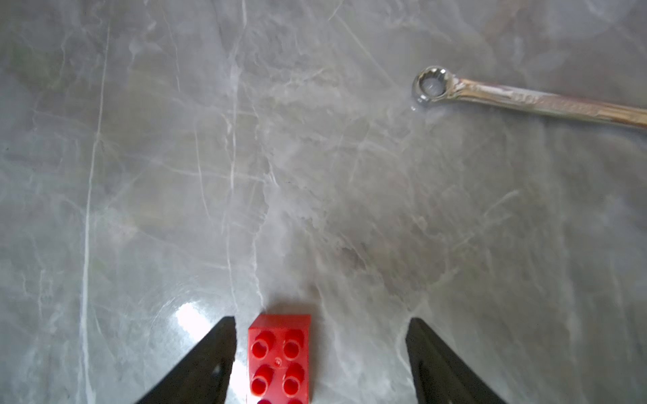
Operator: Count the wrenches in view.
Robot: There is one wrench in view.
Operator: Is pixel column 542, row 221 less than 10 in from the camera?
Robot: Yes
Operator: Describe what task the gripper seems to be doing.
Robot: The gripper seems to be moving in to pick up a red toy brick.
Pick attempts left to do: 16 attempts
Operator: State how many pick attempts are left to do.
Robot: There are 16 pick attempts left to do.
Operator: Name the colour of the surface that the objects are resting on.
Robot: The surface is grey with paler veins.
